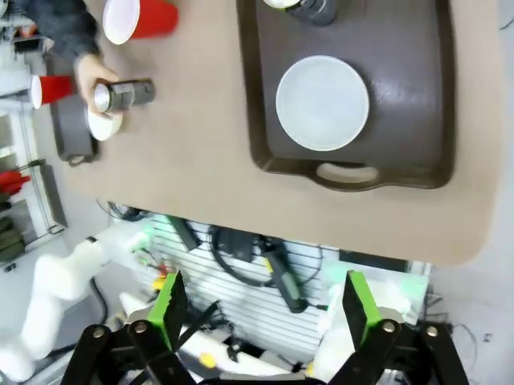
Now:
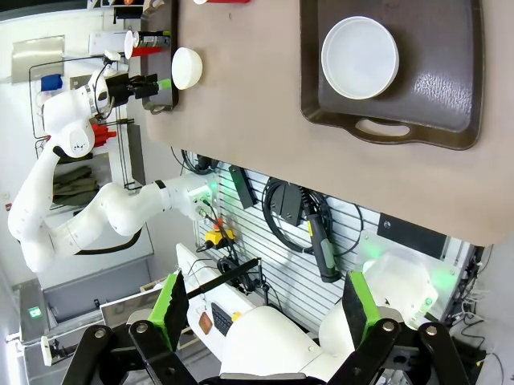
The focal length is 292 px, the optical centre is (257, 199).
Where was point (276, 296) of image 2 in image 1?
[242, 330]
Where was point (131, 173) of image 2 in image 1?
[51, 215]
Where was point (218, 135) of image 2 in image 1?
[153, 188]
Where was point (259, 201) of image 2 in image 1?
[202, 242]
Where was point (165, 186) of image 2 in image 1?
[96, 240]
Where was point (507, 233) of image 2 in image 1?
[480, 252]
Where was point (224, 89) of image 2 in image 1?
[152, 136]
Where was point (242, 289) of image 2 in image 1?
[205, 329]
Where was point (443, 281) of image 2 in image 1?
[413, 290]
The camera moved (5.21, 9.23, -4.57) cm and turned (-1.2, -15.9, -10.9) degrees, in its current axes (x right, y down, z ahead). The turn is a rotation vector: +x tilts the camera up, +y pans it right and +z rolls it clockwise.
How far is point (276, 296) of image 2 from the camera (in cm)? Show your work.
Match in image 1: (242, 330)
Lens distortion: too large to triangulate
Depth: about 95.6 cm
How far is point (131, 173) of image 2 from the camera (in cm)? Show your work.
Match in image 1: (51, 215)
Lens distortion: too large to triangulate
Depth: about 423.1 cm
